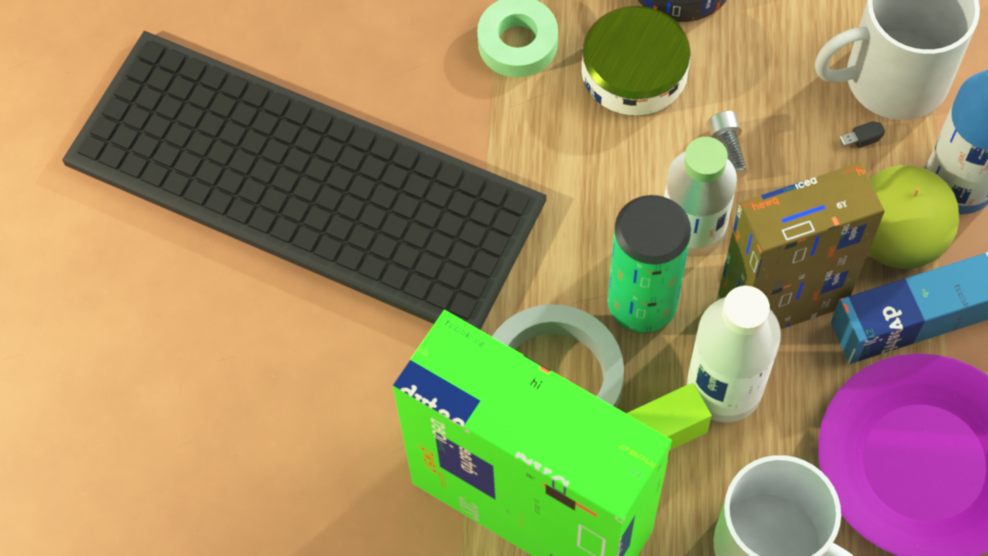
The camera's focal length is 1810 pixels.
What depth would a depth sensor at the camera report for the bolt at pixel (728, 135)?
141 cm

From where this photo was taken, how far away is the can at pixel (648, 262)?
124 cm

What's the depth to the keyboard at pixel (306, 182)?
140 cm

Determine whether the spot at (438, 79) is positioned at a distance of less than 400 cm from the camera. True or false?
True

The bolt at pixel (728, 135) and the keyboard at pixel (306, 182): distance?
33 cm

Okay, the spot at (45, 156) versus the spot at (607, 474): which one's closer to the camera?
The spot at (607, 474)

Does the camera see the spot at (448, 49) at a greater distance than the spot at (520, 500)? True or false?
True

